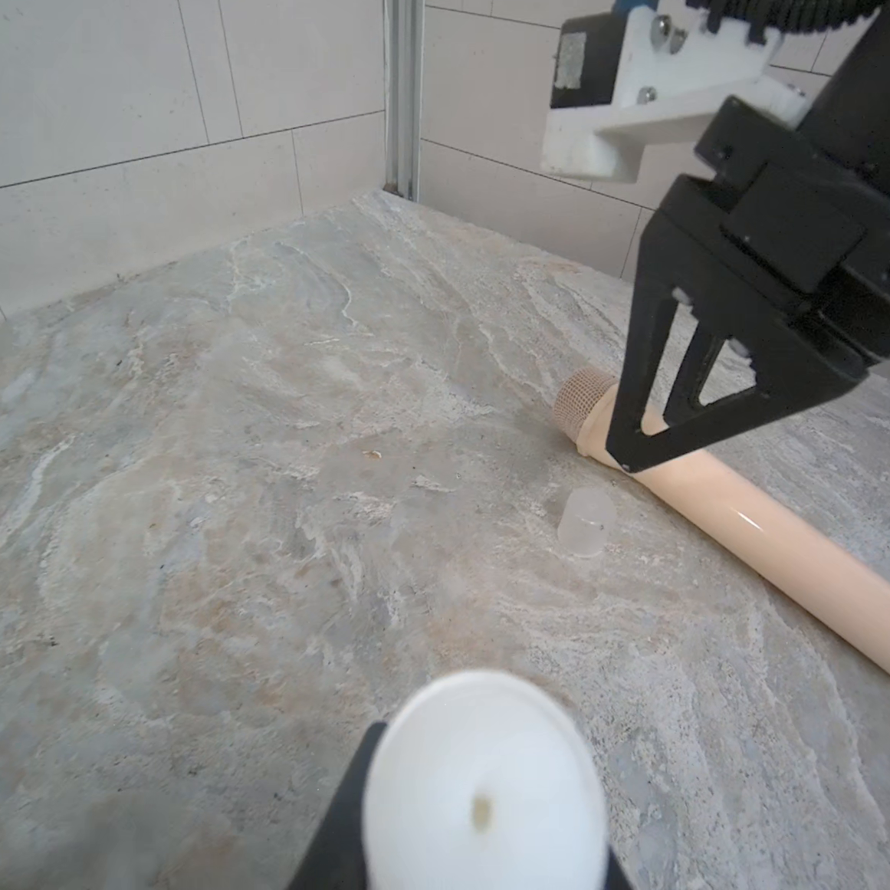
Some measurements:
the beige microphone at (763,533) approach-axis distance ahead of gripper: 15.3 centimeters
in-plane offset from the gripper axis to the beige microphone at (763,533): 16.1 centimeters right and 6.0 centimeters down
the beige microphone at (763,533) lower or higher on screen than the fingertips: higher
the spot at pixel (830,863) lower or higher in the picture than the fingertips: lower
